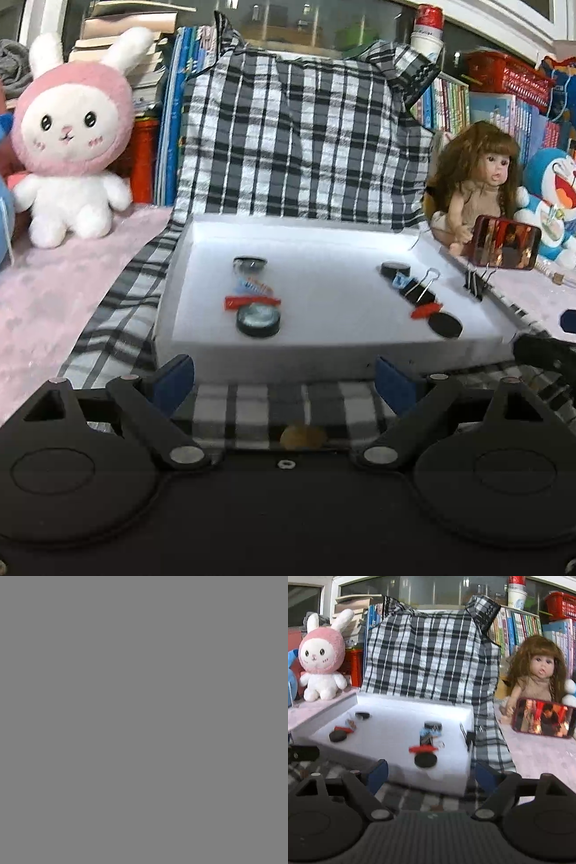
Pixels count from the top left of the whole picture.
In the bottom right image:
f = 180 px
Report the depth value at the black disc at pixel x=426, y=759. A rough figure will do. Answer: About 26 cm
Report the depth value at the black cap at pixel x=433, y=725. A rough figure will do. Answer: About 34 cm
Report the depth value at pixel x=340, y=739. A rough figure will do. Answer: About 29 cm
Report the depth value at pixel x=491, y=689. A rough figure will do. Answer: About 46 cm
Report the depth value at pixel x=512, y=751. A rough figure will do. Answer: About 30 cm
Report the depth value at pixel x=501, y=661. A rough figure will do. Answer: About 50 cm
